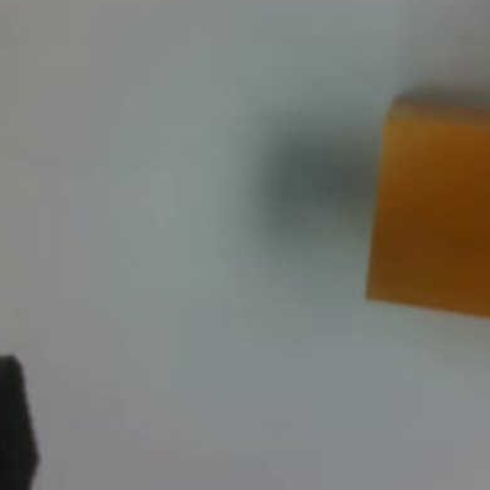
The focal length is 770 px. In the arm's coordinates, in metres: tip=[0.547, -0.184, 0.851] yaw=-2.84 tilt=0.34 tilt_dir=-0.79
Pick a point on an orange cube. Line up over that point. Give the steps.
Orange cube: at (469, 215)
Going straight down, the gripper lands at: (361, 279)
Offset right in the image ≈ 0.023 m
Offset up in the image ≈ 0.021 m
Image right, in the arm's axes = (cos(yaw), sin(yaw)) = (cos(-2.84), sin(-2.84)) = (-0.955, -0.297)
Image up, in the arm's axes = (-sin(yaw), cos(yaw)) = (0.297, -0.955)
Move = offset right * image right + offset up * image up = 0.023 * (-0.955, -0.297) + 0.021 * (0.297, -0.955) = (-0.016, -0.027) m
New position = tip + move = (0.547, -0.184) + (-0.016, -0.027) = (0.531, -0.211) m
Distance to move = sqrt((-0.016)^2 + (-0.027)^2) = 0.031 m
Lined up before moving (within 0.02 m)? 0.031 >= 0.02, so no
